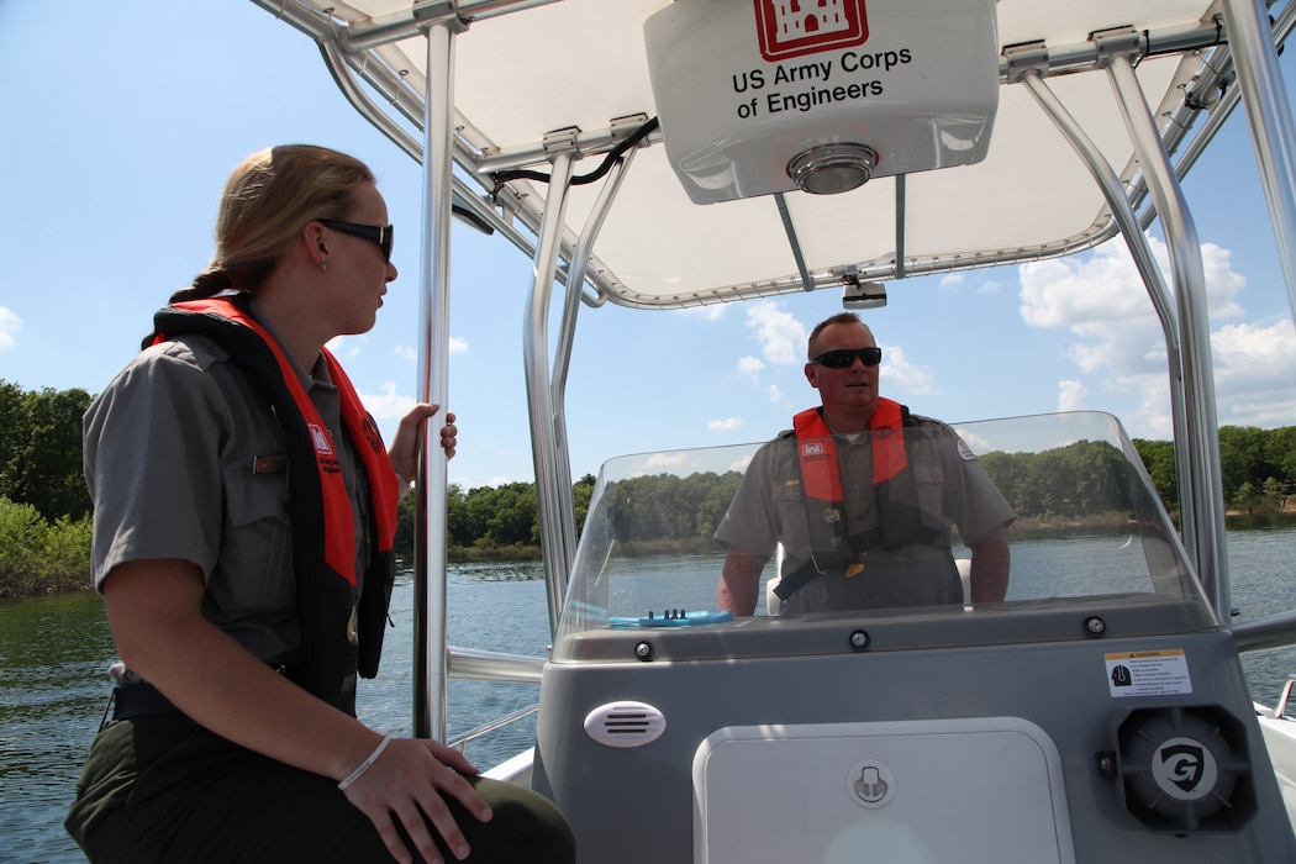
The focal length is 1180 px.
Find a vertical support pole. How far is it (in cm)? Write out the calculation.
Location: (435, 394)
Endpoints: (430, 736), (440, 21)
Apparent size = √((440 − 430)² + (736 − 21)²) = 715 px
Actual size ≈ 128.5 cm
Depth = focal length × actual size ÷ apparent size = 1180 × 128.5 ÷ 715 = 212.1 cm
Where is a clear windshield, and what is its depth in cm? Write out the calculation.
Location: (881, 531)
Endpoints: (580, 547), (1167, 516)
Apparent size = √((1167 − 580)² + (547 − 516)²) = 588 px
Actual size ≈ 105.5 cm
Depth = focal length × actual size ÷ apparent size = 1180 × 105.5 ÷ 588 = 211.7 cm
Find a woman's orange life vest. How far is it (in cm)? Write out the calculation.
Location: (316, 500)
Endpoints: (242, 294), (370, 675)
Apparent size = √((370 − 242)² + (675 − 294)²) = 402 px
Actual size ≈ 55.2 cm
Depth = focal length × actual size ÷ apparent size = 1180 × 55.2 ÷ 402 = 162.0 cm
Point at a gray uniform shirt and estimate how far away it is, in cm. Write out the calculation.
Location: (206, 483)
Endpoints: (136, 357), (294, 652)
Apparent size = √((294 − 136)² + (652 − 357)²) = 335 px
Actual size ≈ 42.7 cm
Depth = focal length × actual size ÷ apparent size = 1180 × 42.7 ÷ 335 = 150.4 cm
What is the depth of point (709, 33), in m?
2.42
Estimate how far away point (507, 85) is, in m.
2.98
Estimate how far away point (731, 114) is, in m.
2.40
